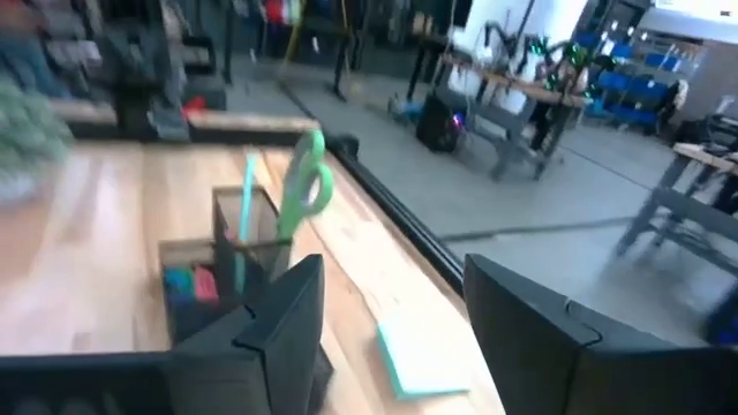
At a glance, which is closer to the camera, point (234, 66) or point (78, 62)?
point (78, 62)

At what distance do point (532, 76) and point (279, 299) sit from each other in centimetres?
376.4

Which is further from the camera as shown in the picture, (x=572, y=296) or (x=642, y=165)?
(x=642, y=165)

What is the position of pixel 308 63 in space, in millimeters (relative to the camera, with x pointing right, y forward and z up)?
(-720, 4545, 1714)

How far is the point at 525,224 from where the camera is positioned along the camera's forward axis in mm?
2735

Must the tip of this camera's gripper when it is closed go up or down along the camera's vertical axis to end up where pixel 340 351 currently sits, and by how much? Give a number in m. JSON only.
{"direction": "down", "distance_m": 0.124}

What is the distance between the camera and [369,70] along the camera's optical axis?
4941mm

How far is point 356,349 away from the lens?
370 mm

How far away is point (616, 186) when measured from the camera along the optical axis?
4153 mm

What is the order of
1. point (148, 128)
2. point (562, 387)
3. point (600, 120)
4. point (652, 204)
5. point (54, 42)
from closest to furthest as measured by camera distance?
point (562, 387) → point (54, 42) → point (148, 128) → point (652, 204) → point (600, 120)

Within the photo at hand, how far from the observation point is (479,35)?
3870mm

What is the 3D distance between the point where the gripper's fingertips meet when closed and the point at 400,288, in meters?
0.369

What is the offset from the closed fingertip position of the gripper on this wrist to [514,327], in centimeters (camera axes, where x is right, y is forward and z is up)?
(2.0, -3.1, -0.7)

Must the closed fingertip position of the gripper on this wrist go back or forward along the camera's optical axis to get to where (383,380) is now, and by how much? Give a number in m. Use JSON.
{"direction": "forward", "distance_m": 0.236}

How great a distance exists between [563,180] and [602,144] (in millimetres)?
1985

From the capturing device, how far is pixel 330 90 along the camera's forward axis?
4.760m

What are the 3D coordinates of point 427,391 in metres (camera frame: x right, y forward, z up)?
(0.054, 0.335, -0.168)

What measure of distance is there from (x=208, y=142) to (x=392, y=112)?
3.831 meters

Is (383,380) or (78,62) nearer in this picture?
(383,380)

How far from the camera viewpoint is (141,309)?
351 millimetres

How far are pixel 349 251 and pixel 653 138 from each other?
272.11 inches

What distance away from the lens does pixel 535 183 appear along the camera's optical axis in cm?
355.6

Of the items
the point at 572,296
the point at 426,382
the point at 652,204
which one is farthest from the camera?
the point at 652,204

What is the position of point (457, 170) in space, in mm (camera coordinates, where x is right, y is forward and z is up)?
(811, 3397, 317)

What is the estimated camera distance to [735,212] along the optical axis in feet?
7.633

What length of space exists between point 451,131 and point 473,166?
1.276 ft

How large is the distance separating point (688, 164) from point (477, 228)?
4.549 feet
